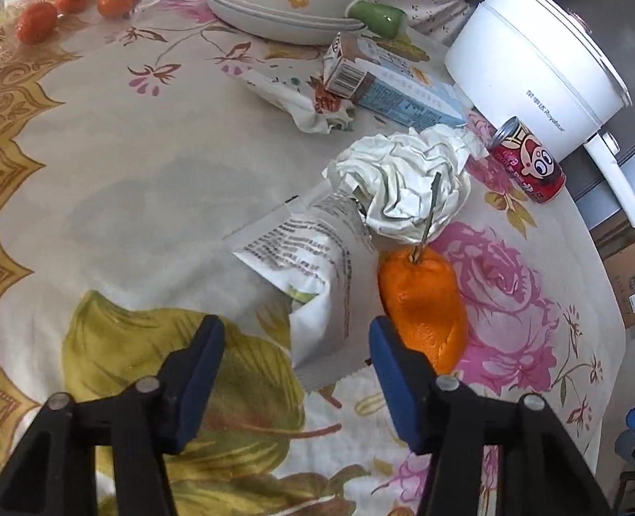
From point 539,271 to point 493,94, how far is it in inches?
7.59

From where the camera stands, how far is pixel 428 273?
0.15m

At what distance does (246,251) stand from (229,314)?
0.03 metres

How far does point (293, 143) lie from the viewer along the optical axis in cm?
18.5

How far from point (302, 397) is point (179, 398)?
68 mm

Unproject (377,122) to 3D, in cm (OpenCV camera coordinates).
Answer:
(4.7, -10.3, 22.3)

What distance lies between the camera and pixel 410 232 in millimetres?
155

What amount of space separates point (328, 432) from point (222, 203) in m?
0.12

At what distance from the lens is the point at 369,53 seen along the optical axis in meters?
0.19

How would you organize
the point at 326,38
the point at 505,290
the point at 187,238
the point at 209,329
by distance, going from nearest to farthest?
the point at 209,329 < the point at 187,238 < the point at 505,290 < the point at 326,38

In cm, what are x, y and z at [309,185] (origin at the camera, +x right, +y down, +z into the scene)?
(-0.4, -4.1, 17.5)

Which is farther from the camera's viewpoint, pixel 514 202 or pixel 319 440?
pixel 514 202

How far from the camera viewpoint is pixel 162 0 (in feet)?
0.69

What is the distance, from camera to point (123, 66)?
0.16 metres

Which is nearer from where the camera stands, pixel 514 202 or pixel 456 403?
pixel 456 403

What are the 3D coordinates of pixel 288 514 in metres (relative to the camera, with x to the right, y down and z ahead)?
(-0.010, 0.109, 0.101)

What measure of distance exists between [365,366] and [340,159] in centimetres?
12.2

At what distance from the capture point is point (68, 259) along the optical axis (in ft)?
0.35

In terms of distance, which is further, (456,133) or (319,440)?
(456,133)

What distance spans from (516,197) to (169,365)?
322 mm

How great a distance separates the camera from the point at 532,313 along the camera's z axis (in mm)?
205

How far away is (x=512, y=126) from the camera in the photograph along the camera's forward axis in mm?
249

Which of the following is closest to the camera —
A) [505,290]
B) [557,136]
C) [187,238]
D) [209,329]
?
[209,329]
